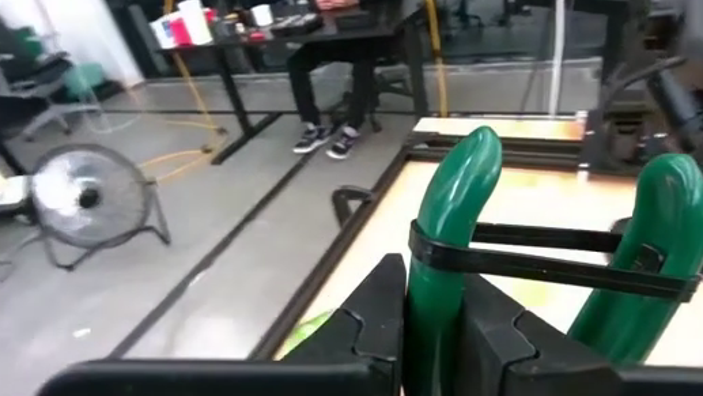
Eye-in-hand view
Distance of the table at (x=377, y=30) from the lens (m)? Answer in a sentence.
The estimated depth of the table at (x=377, y=30) from the camera is 1.93 meters.
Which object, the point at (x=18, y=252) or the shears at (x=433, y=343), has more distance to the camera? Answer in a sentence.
Between the point at (x=18, y=252) and the shears at (x=433, y=343), the object deeper in the scene is the point at (x=18, y=252).
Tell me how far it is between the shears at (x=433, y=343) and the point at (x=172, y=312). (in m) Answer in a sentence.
From the shears at (x=433, y=343) to the point at (x=172, y=312) it is 2.02 meters.
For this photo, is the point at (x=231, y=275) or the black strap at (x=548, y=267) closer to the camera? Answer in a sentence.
Between the point at (x=231, y=275) and the black strap at (x=548, y=267), the one closer to the camera is the black strap at (x=548, y=267).
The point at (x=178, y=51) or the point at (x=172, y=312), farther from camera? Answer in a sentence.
Comparing the point at (x=178, y=51) with the point at (x=172, y=312), the object at greater depth is the point at (x=178, y=51).
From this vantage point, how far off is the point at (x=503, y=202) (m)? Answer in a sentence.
The point at (x=503, y=202) appears at a camera distance of 0.68 meters.
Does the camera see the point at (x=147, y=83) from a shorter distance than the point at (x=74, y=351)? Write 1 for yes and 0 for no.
0
